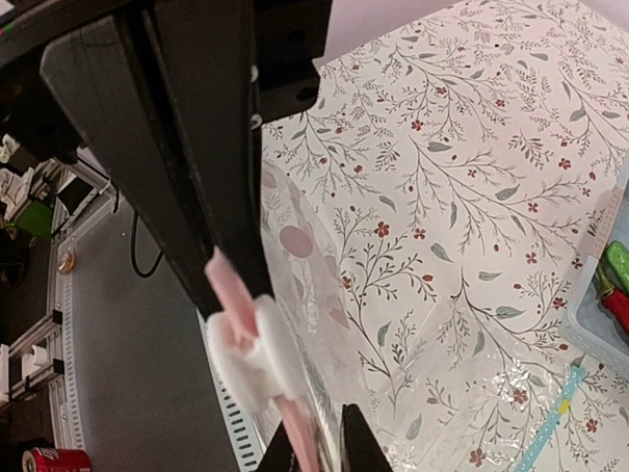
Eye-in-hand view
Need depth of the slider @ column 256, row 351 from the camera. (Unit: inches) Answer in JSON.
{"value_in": 2.6}
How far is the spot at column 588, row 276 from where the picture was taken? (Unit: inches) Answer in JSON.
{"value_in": 9.2}
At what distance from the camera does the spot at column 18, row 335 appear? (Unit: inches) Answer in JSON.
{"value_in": 82.1}
